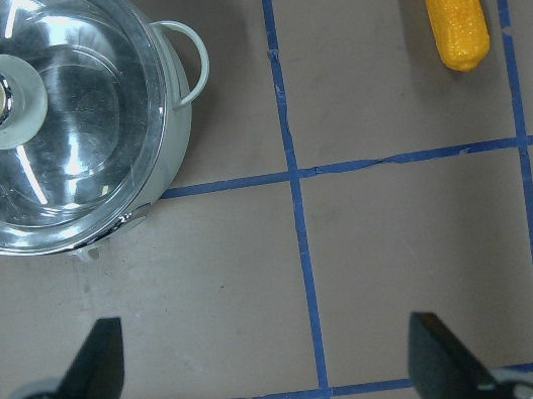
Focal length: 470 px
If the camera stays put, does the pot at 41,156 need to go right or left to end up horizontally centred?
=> Right.
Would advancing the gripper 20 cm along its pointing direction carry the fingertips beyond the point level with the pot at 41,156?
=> No.
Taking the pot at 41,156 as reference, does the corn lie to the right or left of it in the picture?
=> Right.
